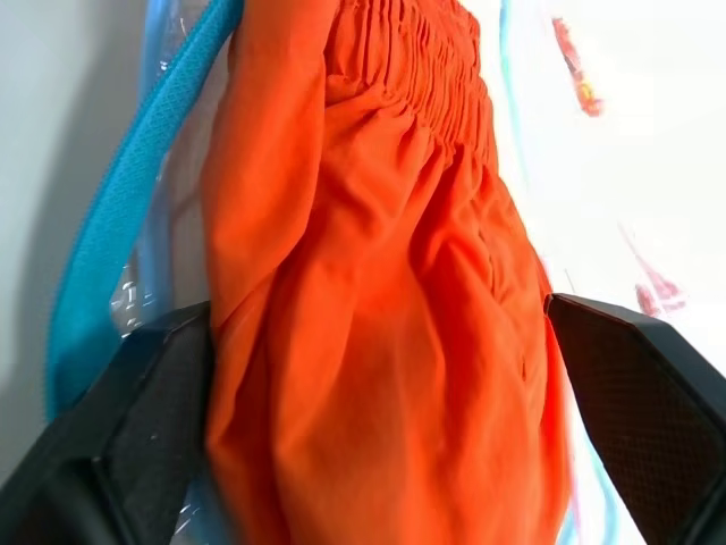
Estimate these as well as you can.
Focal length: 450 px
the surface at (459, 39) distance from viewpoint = 16 cm
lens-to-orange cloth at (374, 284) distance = 10 cm
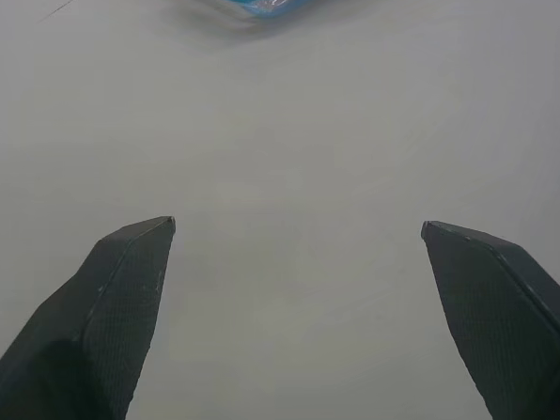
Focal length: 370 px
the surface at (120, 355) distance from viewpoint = 7 cm
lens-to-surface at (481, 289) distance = 7 cm
